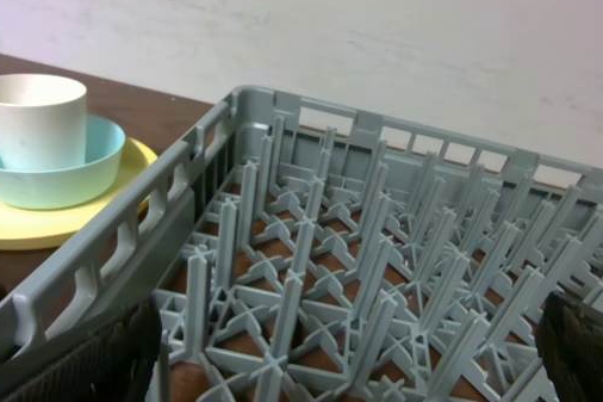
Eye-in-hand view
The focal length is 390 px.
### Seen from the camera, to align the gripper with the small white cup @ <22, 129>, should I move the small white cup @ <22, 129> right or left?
right

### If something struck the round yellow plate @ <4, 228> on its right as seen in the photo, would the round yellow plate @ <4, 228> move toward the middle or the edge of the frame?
the edge

